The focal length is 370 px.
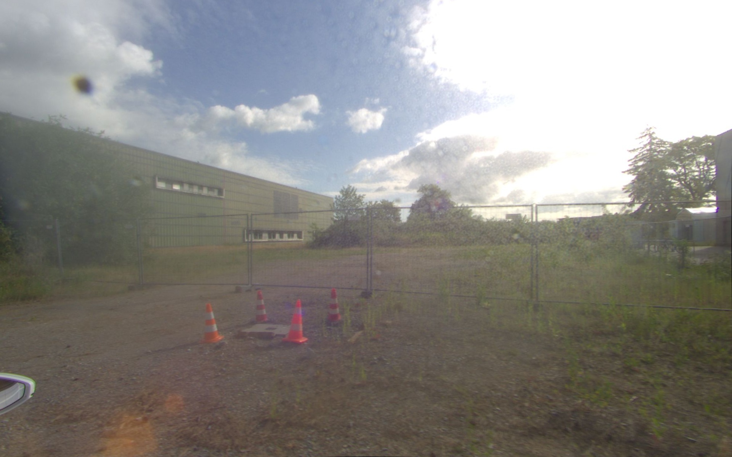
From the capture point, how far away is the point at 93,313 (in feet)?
24.0

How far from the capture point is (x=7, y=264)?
12253mm

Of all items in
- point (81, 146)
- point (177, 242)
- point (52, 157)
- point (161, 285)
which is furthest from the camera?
point (177, 242)

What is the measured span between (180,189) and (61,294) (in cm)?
3538

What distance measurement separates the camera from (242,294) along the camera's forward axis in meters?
9.23

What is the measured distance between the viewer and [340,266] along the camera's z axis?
59.4 feet

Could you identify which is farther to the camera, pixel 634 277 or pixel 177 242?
pixel 177 242

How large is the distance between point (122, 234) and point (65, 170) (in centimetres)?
351

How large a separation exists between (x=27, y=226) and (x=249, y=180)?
4030 cm

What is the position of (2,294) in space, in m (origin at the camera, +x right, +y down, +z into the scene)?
(-8.85, 1.38, 9.10)

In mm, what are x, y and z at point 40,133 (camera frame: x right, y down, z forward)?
(-14387, -4347, 16500)

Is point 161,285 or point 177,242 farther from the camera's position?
point 177,242

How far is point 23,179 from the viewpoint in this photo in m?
15.3

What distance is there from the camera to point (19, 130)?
1594 cm

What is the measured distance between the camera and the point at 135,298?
9011mm

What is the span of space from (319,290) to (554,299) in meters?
5.52

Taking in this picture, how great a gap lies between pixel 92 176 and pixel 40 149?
2762mm

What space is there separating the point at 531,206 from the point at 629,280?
558cm

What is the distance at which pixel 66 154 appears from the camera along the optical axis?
51.2ft

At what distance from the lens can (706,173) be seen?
67891mm

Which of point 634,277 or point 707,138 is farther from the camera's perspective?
point 707,138

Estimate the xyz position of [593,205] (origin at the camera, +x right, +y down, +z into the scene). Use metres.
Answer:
(4.25, -0.54, 6.99)

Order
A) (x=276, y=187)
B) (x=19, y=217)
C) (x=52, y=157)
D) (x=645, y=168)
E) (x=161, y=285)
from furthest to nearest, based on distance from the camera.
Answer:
1. (x=645, y=168)
2. (x=276, y=187)
3. (x=52, y=157)
4. (x=19, y=217)
5. (x=161, y=285)
